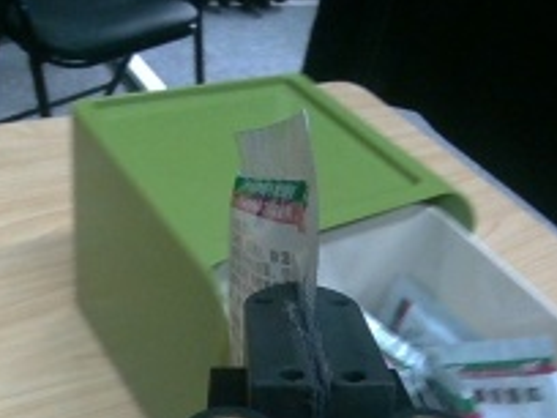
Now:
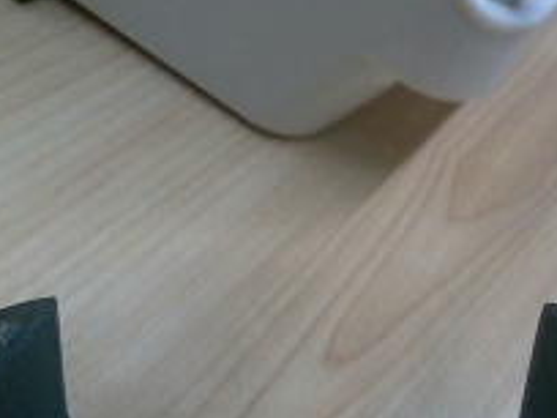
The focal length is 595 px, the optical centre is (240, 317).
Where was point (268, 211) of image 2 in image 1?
out of view
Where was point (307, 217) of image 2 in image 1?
out of view
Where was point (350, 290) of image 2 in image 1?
out of view
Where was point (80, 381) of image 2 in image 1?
out of view
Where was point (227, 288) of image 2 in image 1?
out of view
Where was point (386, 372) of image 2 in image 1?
out of view
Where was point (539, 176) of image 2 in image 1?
out of view
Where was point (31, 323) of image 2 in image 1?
on the gripper
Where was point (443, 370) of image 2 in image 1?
out of view
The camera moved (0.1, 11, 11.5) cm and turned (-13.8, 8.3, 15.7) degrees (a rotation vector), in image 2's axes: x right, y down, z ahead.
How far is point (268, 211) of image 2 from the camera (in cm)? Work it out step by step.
Same point in image 1: out of view, so can't triangulate
Depth by eye ≈ 15.3 cm
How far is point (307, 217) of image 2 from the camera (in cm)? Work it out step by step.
Same point in image 1: out of view, so can't triangulate
Depth by eye ≈ 15.4 cm
